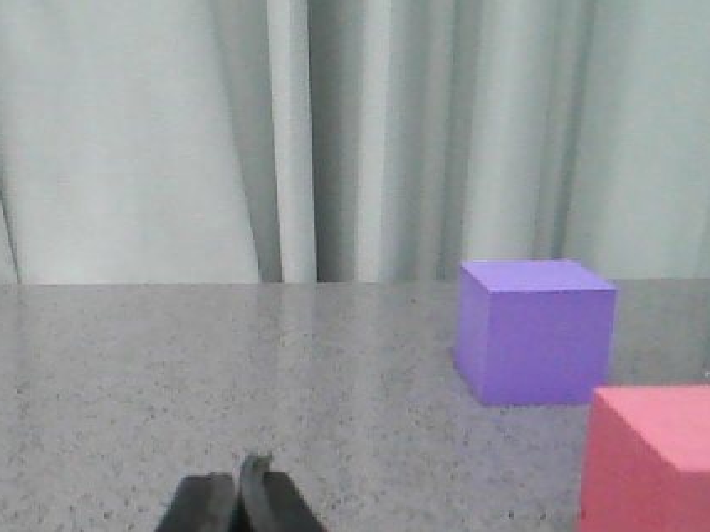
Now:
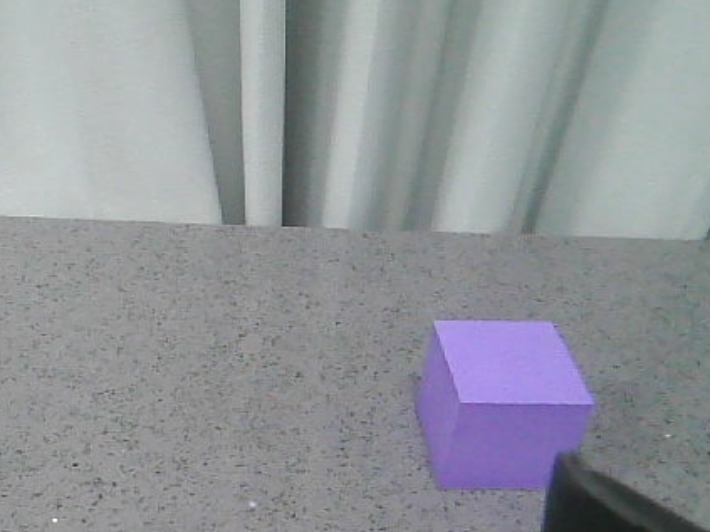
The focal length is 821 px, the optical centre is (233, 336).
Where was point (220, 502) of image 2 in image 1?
[268, 417]
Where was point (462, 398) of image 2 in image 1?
[491, 288]
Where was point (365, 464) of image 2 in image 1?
[408, 394]
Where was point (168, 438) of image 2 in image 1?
[216, 386]
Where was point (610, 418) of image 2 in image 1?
[646, 366]
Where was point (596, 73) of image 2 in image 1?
[585, 136]
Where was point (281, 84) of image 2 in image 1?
[308, 149]
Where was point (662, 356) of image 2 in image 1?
[690, 334]
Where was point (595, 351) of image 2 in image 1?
[624, 333]
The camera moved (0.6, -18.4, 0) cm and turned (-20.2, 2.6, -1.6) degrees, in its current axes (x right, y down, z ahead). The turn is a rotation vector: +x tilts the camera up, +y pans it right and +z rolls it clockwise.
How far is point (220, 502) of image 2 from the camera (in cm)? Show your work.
Match in image 1: (268, 417)
Lens distortion: small
Without the rotation = (268, 417) rotated by (20.2, -2.6, 1.6) degrees = (233, 123)
Shift in y = 123 - 502 = -379 px
Pixels from centre = 123 - 336 = -213 px
Depth = (focal length * move down - pixels from centre * move ahead) / shift = (821 * (-18.4) - (-213) * 0) / (-379) = (-15106.4 - 0) / (-379) = -15106.4 / (-379) = 39.9 cm
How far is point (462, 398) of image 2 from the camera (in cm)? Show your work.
Match in image 1: (491, 288)
Lens distortion: small
Without the rotation = (491, 288) rotated by (20.2, -2.6, 1.6) degrees = (476, -11)
Shift in y = -11 - 398 = -409 px
Pixels from centre = -11 - 336 = -347 px
Depth = (focal length * move down - pixels from centre * move ahead) / shift = (821 * (-18.4) - (-347) * 0) / (-409) = (-15106.4 - 0) / (-409) = -15106.4 / (-409) = 36.9 cm
